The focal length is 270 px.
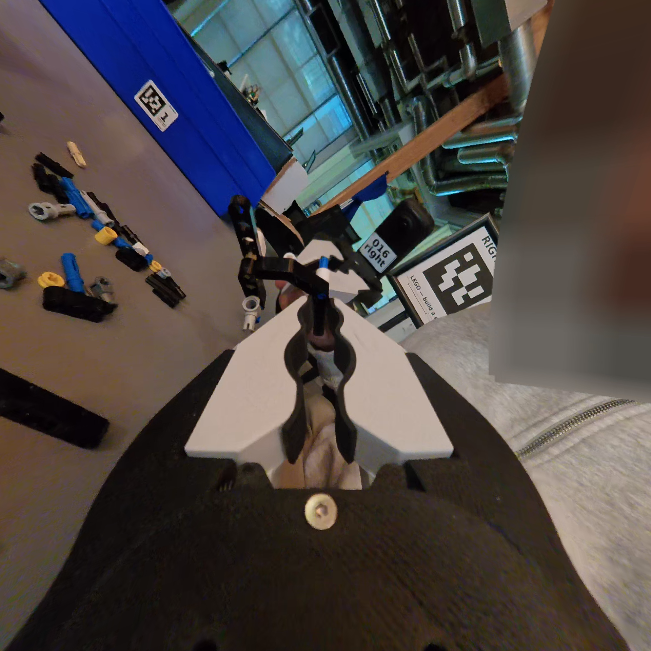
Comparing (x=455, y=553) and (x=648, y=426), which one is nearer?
(x=455, y=553)

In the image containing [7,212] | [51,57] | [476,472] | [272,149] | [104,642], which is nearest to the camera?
[104,642]

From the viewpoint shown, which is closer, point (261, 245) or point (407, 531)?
point (407, 531)

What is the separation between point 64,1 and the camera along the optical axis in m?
0.280

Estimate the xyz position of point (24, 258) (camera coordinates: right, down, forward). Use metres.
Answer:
(-0.127, -0.028, 0.115)

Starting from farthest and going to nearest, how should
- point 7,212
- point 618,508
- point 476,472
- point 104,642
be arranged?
point 618,508 → point 7,212 → point 476,472 → point 104,642

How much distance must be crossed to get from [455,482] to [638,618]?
0.578 feet

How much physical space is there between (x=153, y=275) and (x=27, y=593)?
15.1 centimetres

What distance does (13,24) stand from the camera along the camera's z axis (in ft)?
0.695

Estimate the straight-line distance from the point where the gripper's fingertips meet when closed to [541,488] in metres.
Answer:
0.191

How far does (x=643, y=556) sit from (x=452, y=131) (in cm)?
322.1

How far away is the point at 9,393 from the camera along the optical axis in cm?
8.0

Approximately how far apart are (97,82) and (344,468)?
1.491 feet

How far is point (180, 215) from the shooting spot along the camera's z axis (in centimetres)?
28.1

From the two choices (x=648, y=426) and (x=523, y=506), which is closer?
(x=523, y=506)

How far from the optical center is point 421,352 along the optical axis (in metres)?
0.323

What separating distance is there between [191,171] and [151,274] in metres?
0.263

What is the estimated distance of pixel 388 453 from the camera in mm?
65

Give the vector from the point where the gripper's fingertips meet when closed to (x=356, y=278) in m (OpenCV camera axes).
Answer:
(0.029, -0.030, 0.103)

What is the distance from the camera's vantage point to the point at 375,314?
3140 millimetres

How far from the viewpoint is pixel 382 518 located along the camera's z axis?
0.049m

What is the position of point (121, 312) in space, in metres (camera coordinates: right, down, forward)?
(-0.107, -0.007, 0.144)

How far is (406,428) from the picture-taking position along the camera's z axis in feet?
0.228

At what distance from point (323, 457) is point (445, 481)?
20.1cm

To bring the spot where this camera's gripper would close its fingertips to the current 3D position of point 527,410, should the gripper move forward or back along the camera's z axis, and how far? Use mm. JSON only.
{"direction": "forward", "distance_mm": 72}

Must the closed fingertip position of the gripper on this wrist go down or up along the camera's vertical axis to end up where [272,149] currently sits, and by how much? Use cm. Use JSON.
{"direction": "up", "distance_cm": 24.2}

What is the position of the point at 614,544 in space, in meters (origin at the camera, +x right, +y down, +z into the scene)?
(0.160, 0.121, 0.151)
